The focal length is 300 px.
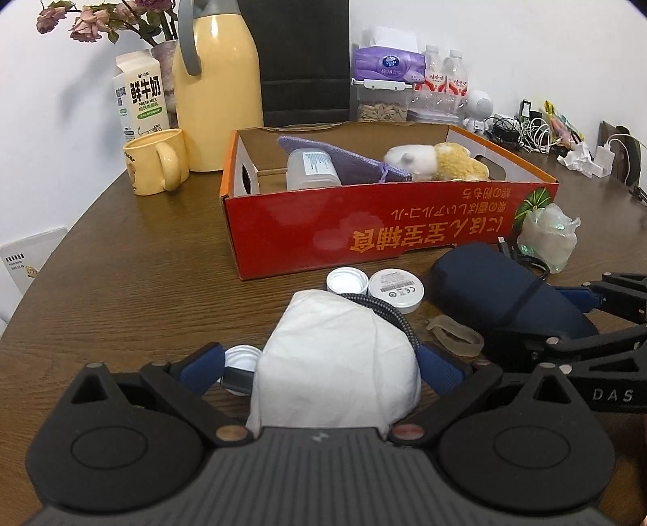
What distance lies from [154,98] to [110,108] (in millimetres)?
244

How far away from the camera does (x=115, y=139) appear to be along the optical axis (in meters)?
0.557

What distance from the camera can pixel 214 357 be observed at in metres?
0.122

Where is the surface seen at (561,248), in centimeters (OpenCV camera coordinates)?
(21.6, -2.0, 20.9)

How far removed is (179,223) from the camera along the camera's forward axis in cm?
30.8

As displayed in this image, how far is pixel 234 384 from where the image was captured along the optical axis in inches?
5.63

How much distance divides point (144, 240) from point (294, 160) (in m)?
0.180

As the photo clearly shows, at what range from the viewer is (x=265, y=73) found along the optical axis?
0.467 m

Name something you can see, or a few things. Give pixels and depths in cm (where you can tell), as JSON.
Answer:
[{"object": "yellow thermos", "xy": [218, 89], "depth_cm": 35.0}, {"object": "plush toy", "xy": [437, 161], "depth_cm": 33.7}, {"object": "clear rubber band", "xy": [454, 334]}, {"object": "round white disc", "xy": [396, 288], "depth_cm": 20.7}, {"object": "red cardboard box", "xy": [387, 234], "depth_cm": 22.7}]

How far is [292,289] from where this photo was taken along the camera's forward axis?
0.222 metres

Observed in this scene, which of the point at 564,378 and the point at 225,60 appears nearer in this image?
the point at 564,378

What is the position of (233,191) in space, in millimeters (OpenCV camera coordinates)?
(-63, -56, 204)

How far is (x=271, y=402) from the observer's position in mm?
116

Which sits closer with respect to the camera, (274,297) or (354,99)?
(274,297)

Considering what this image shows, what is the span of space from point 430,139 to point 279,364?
416mm

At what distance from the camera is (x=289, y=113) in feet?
1.695

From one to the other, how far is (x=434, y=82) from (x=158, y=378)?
0.734 metres
